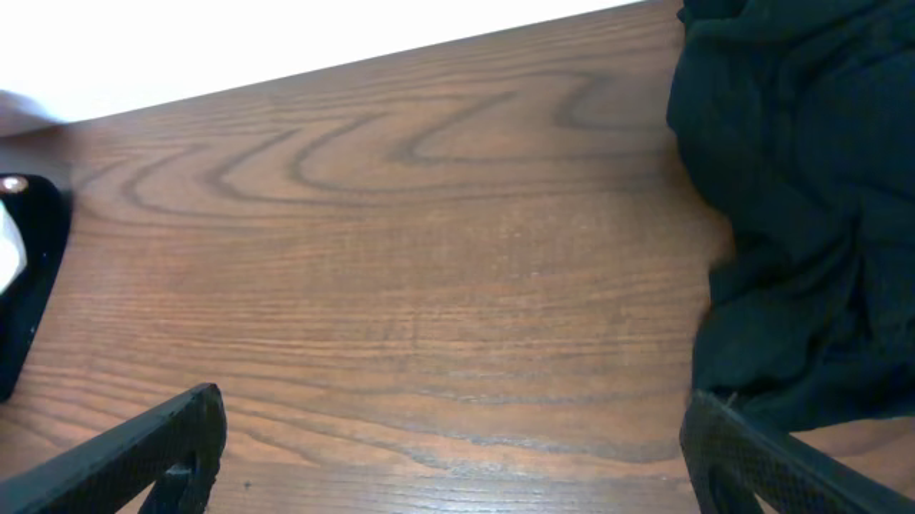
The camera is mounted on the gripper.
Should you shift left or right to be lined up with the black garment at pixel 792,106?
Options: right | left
right
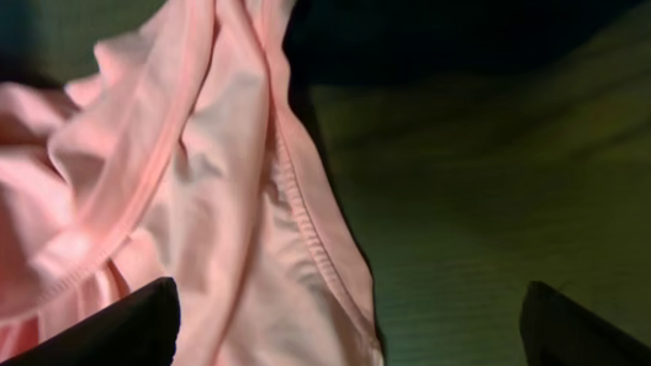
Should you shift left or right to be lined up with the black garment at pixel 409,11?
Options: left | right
right
